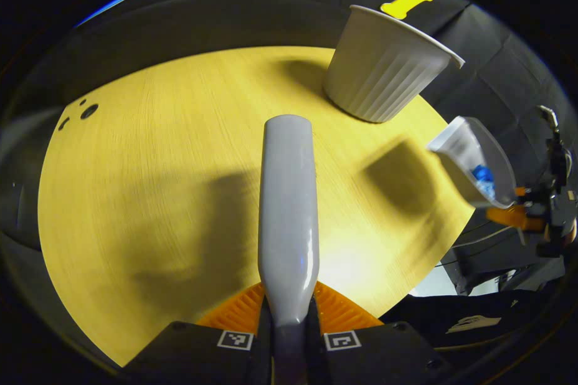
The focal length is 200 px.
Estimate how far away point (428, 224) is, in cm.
26.7
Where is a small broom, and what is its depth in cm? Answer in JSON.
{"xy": [288, 207], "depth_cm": 10.5}
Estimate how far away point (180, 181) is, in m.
0.223
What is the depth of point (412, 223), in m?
0.262
